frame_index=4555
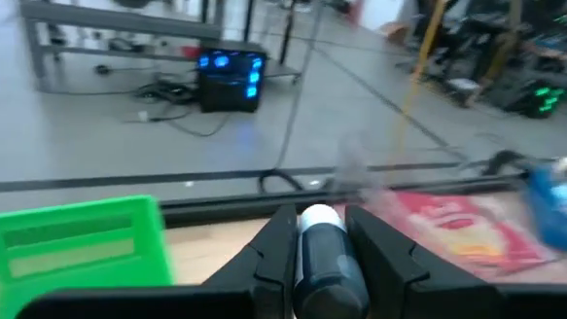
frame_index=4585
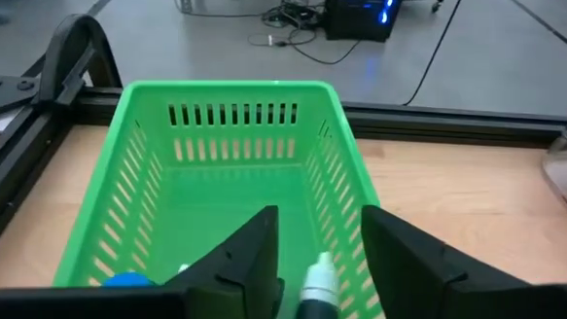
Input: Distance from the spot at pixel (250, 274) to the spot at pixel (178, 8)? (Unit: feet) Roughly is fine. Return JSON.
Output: {"result_ft": 8}
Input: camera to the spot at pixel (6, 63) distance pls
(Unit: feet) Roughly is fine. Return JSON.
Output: {"result_ft": 5}
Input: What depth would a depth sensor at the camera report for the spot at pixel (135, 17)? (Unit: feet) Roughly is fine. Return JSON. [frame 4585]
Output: {"result_ft": 7}
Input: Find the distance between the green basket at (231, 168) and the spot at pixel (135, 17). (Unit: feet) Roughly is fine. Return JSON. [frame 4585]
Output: {"result_ft": 8}
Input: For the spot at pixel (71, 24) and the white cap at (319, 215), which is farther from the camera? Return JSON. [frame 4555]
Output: {"result": "spot at pixel (71, 24)"}
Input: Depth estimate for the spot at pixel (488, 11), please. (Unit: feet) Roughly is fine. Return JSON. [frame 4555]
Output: {"result_ft": 12}
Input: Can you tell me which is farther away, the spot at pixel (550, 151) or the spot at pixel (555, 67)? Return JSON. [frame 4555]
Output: {"result": "spot at pixel (555, 67)"}
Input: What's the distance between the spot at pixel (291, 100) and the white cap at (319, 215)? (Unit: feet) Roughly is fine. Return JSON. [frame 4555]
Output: {"result_ft": 9}
